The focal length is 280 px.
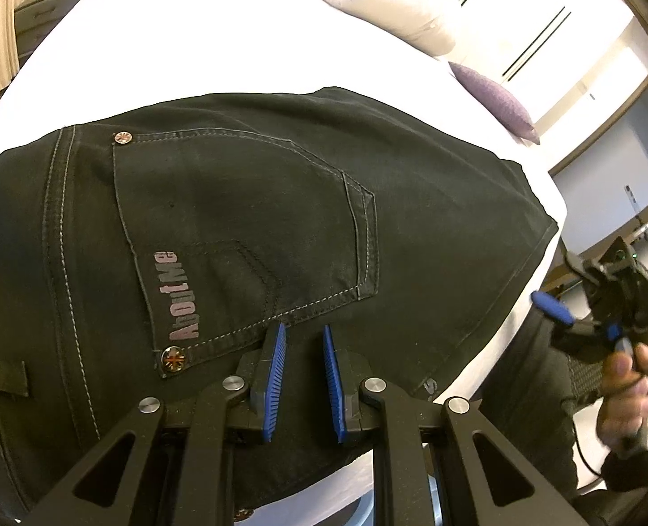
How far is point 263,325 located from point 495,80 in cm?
270.2

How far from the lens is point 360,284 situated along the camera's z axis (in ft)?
0.542

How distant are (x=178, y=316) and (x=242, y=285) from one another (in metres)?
0.036

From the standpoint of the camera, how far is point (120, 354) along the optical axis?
0.094 m

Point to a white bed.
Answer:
(176, 40)

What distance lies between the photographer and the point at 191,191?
5.50 inches

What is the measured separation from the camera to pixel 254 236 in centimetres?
14.5

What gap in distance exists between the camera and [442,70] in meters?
0.777

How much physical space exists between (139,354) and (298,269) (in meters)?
0.094

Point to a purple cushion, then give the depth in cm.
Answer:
[495,103], 68.9 cm

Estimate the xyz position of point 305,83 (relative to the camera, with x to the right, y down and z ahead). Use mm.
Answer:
(-19, -213, 277)

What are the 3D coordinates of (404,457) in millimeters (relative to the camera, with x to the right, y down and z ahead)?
(20, 46, 52)

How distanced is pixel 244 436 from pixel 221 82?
28.4cm

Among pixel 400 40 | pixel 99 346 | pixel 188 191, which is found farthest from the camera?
pixel 400 40

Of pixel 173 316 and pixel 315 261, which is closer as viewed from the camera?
pixel 173 316

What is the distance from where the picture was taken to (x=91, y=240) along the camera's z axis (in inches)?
4.07

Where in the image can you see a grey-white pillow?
(382, 8)

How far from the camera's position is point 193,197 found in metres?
0.140

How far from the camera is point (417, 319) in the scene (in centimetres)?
16.9

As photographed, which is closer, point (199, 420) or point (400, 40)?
point (199, 420)
